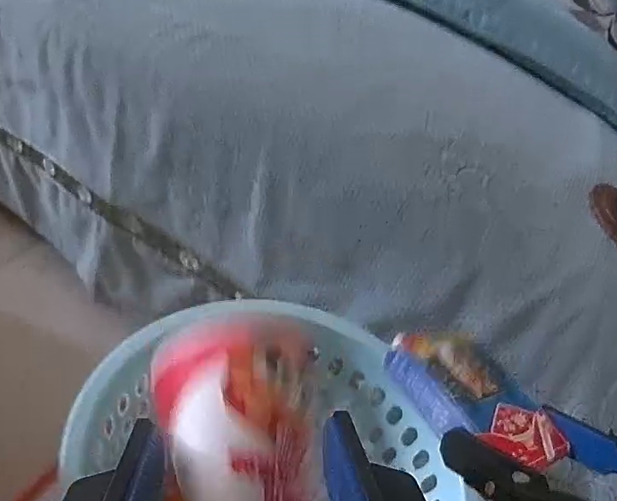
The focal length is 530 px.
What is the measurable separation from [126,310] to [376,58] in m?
0.439

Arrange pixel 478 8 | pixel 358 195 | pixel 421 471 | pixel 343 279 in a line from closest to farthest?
pixel 421 471
pixel 358 195
pixel 343 279
pixel 478 8

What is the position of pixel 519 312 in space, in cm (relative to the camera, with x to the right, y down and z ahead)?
(17.2, 4.7, 40.1)

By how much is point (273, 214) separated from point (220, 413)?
0.379 meters

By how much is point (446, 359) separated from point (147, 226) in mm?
429

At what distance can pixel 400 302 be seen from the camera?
45.8cm

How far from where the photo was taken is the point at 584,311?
38.4 centimetres

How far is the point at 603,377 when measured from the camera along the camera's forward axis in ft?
1.252

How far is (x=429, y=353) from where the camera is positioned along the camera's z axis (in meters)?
0.232

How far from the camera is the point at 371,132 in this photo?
437mm

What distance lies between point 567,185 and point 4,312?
72.6 cm

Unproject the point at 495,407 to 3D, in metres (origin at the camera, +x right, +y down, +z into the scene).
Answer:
(0.086, 0.068, 0.220)

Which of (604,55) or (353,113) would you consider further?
(604,55)

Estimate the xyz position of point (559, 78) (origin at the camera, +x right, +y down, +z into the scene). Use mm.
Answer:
(337, -233, 620)

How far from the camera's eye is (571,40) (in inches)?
24.67

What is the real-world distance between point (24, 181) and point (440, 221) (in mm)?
577

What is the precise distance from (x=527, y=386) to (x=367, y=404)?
14.7 centimetres

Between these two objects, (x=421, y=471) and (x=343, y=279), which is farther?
(x=343, y=279)

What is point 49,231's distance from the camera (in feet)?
2.285

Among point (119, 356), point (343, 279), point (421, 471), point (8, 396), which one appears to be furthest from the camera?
point (8, 396)

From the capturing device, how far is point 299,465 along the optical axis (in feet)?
0.354

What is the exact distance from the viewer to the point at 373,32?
0.581 m

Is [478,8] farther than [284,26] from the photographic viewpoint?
Yes
